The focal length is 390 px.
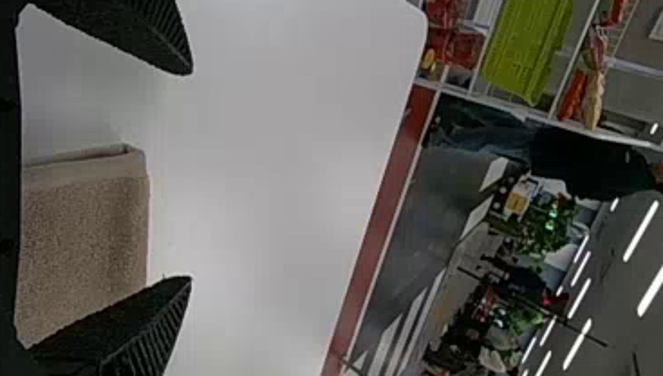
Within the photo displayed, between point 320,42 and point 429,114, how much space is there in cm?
290.3

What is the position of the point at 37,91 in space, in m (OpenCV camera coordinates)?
(-0.141, -0.047, 0.191)

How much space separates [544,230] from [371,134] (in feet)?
28.874

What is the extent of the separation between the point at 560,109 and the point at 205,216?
4.127 feet

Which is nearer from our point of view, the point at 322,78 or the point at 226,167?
the point at 226,167

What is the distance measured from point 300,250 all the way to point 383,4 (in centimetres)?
29.0

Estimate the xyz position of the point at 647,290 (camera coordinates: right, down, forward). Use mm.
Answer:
(4331, 1401, 5160)

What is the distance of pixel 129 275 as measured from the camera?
249 millimetres

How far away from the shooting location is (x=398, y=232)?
3612 millimetres

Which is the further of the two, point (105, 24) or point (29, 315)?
point (29, 315)

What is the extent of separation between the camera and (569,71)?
3.926ft

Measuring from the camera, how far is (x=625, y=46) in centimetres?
160.1

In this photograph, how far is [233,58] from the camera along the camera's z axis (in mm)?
276

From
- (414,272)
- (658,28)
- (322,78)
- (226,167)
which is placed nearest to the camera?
(226,167)

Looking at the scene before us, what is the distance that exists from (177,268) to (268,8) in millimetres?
212

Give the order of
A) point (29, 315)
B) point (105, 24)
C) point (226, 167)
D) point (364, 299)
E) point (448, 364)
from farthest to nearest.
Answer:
point (448, 364), point (364, 299), point (226, 167), point (29, 315), point (105, 24)

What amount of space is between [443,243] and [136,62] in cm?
554.2

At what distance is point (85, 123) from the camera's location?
215mm

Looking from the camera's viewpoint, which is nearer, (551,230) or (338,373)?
(338,373)

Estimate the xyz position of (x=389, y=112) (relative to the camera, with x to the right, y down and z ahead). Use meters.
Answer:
(0.077, -0.100, 0.513)

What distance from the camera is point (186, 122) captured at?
26.7 centimetres

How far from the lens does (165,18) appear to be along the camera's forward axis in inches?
5.65

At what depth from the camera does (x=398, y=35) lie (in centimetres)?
44.6
